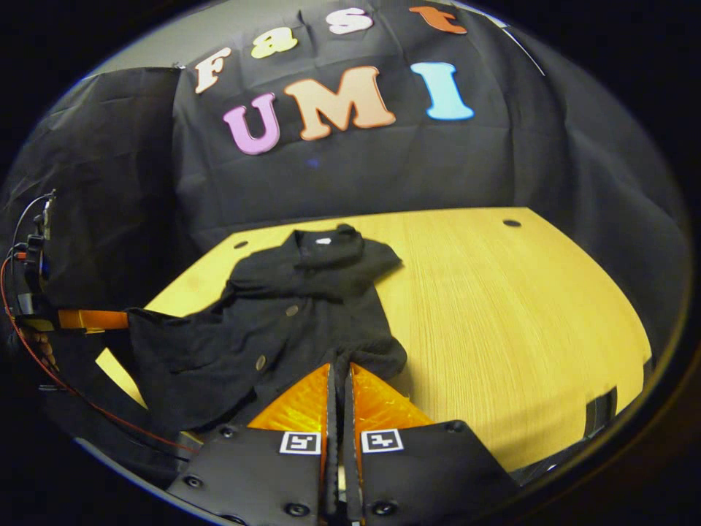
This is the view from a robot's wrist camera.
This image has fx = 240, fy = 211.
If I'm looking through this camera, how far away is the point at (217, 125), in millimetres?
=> ~829 millimetres
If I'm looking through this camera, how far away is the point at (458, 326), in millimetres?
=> ~313 millimetres
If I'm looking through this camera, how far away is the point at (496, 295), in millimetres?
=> ~354 millimetres
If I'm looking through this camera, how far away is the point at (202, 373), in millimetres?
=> ~264 millimetres
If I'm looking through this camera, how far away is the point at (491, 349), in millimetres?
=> ~260 millimetres
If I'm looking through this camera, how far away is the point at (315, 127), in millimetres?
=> ~794 millimetres
